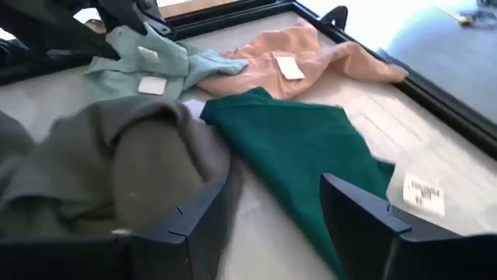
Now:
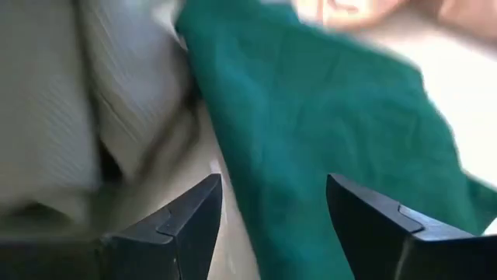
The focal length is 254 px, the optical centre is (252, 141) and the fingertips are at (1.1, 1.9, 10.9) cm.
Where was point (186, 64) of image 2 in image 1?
[226, 141]
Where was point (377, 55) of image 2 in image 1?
[317, 107]
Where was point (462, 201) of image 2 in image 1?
[376, 172]
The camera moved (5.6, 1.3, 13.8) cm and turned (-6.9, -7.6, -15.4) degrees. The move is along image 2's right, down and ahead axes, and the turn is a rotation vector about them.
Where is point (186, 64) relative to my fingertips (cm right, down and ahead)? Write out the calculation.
In image 1: (226, 141)
Lens distortion: small
With the camera's turn undone = (226, 141) rotated by (6.9, 7.6, 15.4) degrees = (264, 108)
Disparity in x = 264 − 186 = 78 px
Pixels from centre = 264 − 252 = 12 px
Depth = (focal length × move right − pixels from centre × move ahead) ÷ disparity = (254 × 5.6 − 12 × 13.8) ÷ 78 = (1422.4 − 165.6) ÷ 78 = 1256.8 ÷ 78 = 16.1 cm
Right of the camera = (x − centre x) × depth ÷ focal length = (186 − 252) × 16.1 ÷ 254 = -4.2 cm
Down from the camera = (y − centre y) × depth ÷ focal length = (64 − 141) × 16.1 ÷ 254 = -4.9 cm
Offset = (right, down, depth) − fingertips = (-4.2, -4.9, 16.1) − (1.1, 1.9, 10.9) = (-5.3, -6.8, 5.2) cm
If I closed now, would that point be between the fingertips? no
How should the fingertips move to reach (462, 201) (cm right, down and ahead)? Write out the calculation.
In image 1: (376, 172)
Lens distortion: small
With the camera's turn undone = (376, 172) rotated by (6.9, 7.6, 15.4) degrees = (408, 181)
Disparity in x = 408 − 462 = -54 px
Pixels from centre = 408 − 252 = 156 px
Depth = (focal length × move right − pixels from centre × move ahead) ÷ disparity = (254 × 5.6 − 156 × 13.8) ÷ (-54) = (1422.4 − 2152.8) ÷ (-54) = -730.4 ÷ (-54) = 13.5 cm
Right of the camera = (x − centre x) × depth ÷ focal length = (462 − 252) × 13.5 ÷ 254 = 11.2 cm
Down from the camera = (y − centre y) × depth ÷ focal length = (201 − 141) × 13.5 ÷ 254 = 3.2 cm
Offset = (right, down, depth) − fingertips = (11.2, 3.2, 13.5) − (1.1, 1.9, 10.9) = (10.1, 1.3, 2.6) cm
If I closed now, would that point be between the fingertips? no
